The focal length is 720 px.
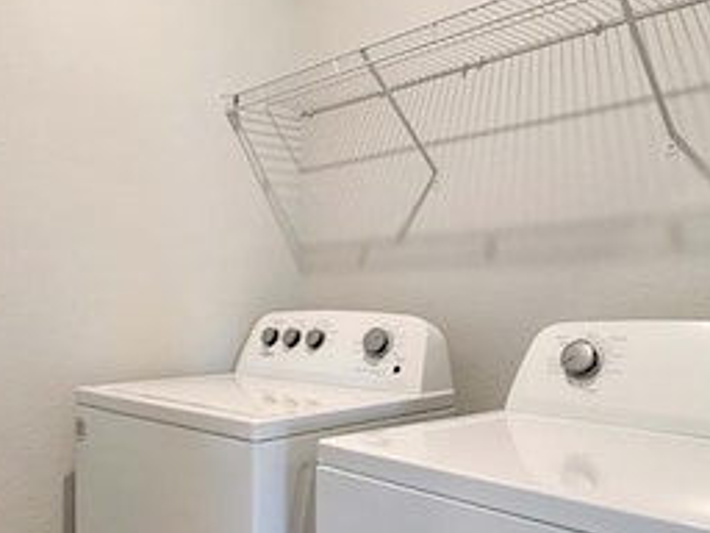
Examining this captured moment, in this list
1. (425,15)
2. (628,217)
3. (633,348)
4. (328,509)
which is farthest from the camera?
(425,15)

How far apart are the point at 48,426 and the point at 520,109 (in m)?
1.30

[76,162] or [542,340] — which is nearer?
[542,340]

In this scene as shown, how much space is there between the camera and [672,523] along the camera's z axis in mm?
720

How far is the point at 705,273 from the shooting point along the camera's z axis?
4.74 feet

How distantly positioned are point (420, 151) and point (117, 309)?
86cm

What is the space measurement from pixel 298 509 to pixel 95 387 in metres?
0.66

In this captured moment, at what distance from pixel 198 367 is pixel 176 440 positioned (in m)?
0.61

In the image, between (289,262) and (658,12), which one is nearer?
(658,12)

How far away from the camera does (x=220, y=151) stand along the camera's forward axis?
78.6 inches

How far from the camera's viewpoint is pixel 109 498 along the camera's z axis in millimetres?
1437

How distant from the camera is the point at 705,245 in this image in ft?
4.76

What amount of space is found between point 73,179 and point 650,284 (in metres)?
1.29

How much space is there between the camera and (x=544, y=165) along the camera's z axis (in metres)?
1.67

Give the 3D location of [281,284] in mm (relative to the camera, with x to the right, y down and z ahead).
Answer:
(-231, 59, 2139)

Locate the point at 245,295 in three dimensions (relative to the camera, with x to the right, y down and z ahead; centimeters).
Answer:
(-32, 9, 203)

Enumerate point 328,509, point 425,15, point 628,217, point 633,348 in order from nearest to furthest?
point 328,509 → point 633,348 → point 628,217 → point 425,15

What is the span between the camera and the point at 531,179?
1691 mm

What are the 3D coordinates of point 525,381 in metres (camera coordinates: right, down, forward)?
(0.31, 0.22, 1.39)

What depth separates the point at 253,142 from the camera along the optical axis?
2.10m

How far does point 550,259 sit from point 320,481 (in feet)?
2.76

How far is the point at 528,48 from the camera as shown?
5.59 feet

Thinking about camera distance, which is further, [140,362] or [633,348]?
[140,362]
